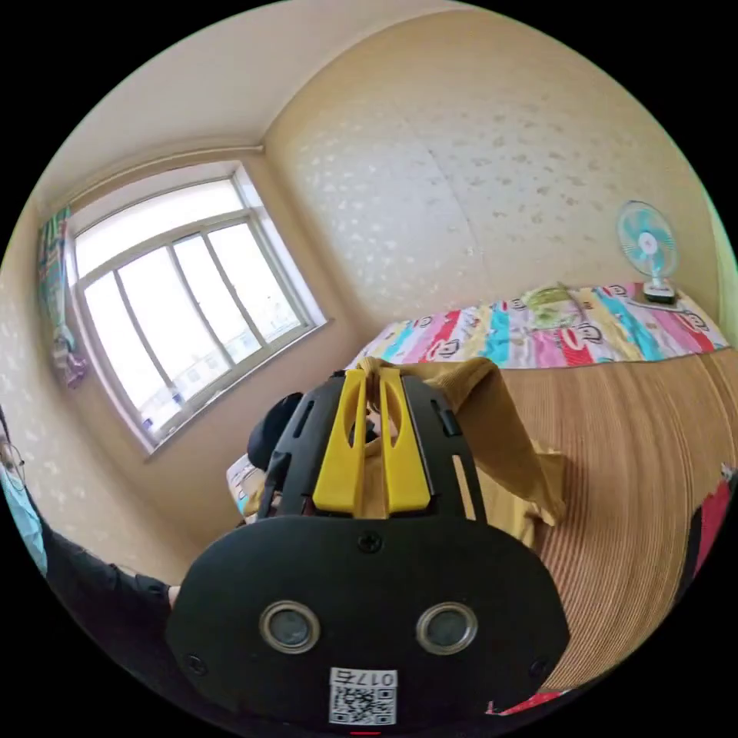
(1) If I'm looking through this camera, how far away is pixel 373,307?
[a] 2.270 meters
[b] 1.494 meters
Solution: [a]
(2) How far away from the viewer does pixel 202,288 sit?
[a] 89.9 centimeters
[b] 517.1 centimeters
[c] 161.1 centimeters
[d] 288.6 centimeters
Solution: [c]
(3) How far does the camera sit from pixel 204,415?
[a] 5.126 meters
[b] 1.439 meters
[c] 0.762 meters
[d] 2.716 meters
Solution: [b]
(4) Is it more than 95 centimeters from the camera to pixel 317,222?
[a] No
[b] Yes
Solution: [b]
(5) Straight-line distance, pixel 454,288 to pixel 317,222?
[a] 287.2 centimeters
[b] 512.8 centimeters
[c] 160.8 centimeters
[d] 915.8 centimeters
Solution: [c]
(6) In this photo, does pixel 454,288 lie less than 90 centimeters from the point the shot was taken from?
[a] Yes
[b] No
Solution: [b]
